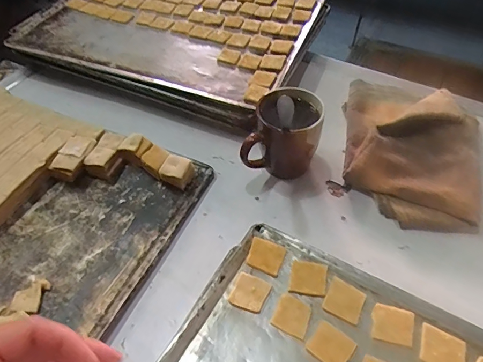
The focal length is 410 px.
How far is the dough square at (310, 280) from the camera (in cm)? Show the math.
Opposite edges: (290, 275), (326, 281)
Actual size ≈ 3.5 cm
Size in the image = √((326 - 290)² + (281 - 275)²) = 36 px
Distance = focal length · actual size / size in the image = 410 · 3.5 / 36 = 39.9 cm
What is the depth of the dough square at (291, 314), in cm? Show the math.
Opposite edges: (275, 308), (308, 323)
Actual size ≈ 3.2 cm
Size in the image = √((308 - 275)² + (323 - 308)²) = 36 px
Distance = focal length · actual size / size in the image = 410 · 3.2 / 36 = 36.4 cm
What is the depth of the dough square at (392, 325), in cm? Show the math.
Opposite edges: (372, 320), (413, 330)
Actual size ≈ 3.7 cm
Size in the image = √((413 - 372)² + (330 - 320)²) = 42 px
Distance = focal length · actual size / size in the image = 410 · 3.7 / 42 = 36.1 cm
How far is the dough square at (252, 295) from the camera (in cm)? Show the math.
Opposite edges: (233, 285), (265, 299)
Actual size ≈ 3.3 cm
Size in the image = √((265 - 233)² + (299 - 285)²) = 35 px
Distance = focal length · actual size / size in the image = 410 · 3.3 / 35 = 38.7 cm
